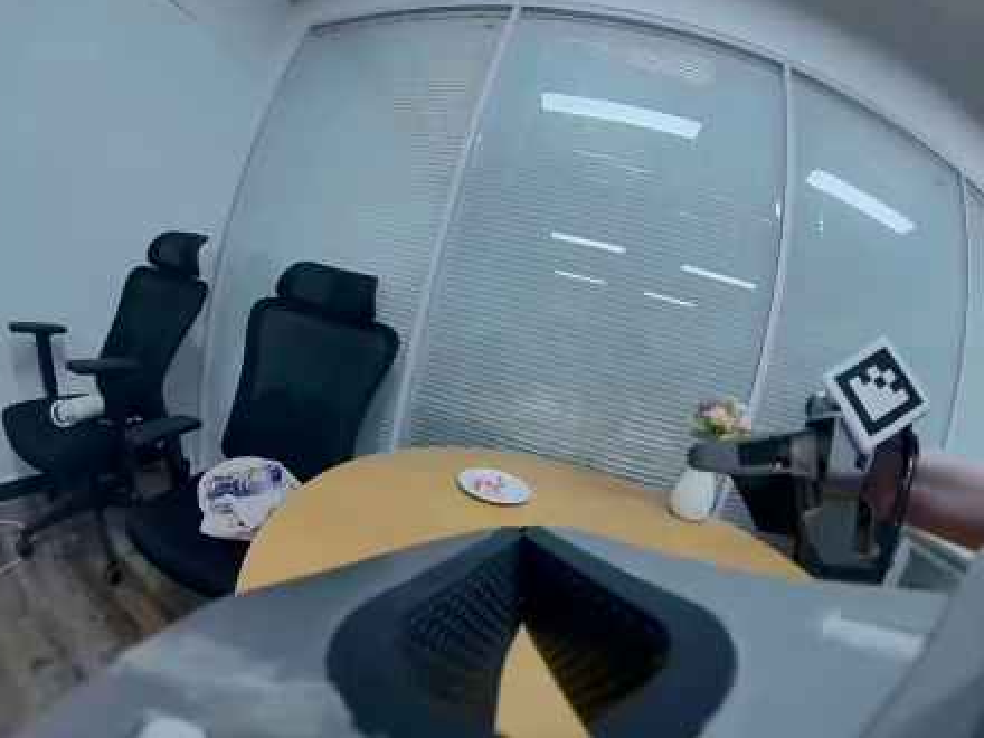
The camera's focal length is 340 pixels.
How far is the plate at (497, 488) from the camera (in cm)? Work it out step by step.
Real size ≈ 15.1 cm
Edges: (458, 477), (528, 494)
Apparent size = √((528 - 458)² + (494 - 477)²) = 72 px
Distance = focal length × real size / apparent size = 340 × 15.1 / 72 = 71.3 cm
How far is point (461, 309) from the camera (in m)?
1.079
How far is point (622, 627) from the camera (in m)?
0.065
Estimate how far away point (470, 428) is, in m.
1.081
